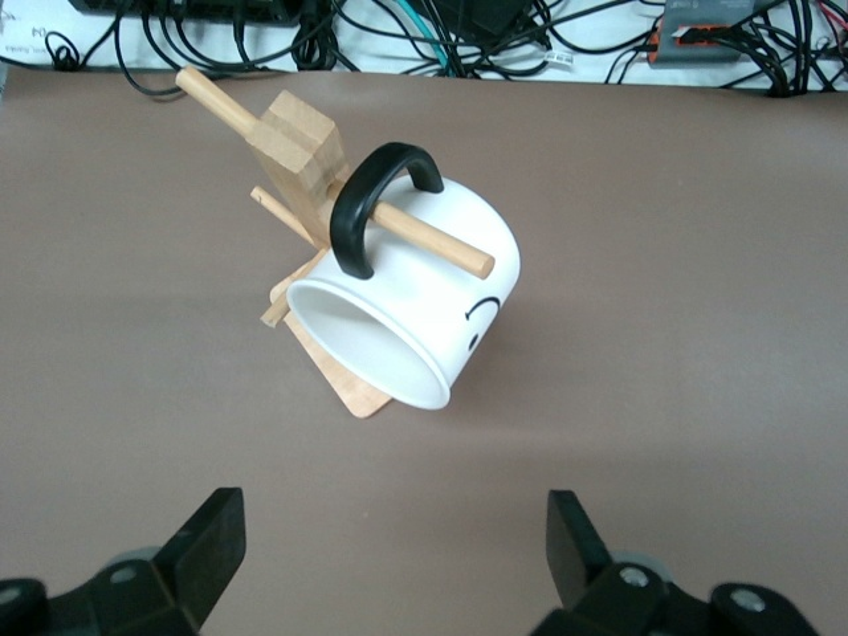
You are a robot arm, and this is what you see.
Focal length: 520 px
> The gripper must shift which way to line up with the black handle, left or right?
To grasp the black handle, the jaws have to slide left.
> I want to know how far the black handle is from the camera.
The image puts the black handle at a depth of 8.1 inches.
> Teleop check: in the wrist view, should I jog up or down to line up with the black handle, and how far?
In the end effector frame, the vertical misalignment between the approach axis and the black handle is 4.7 inches up.
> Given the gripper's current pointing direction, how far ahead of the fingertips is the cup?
Along where the gripper points, the separation between its tips and the cup is 2.3 inches.
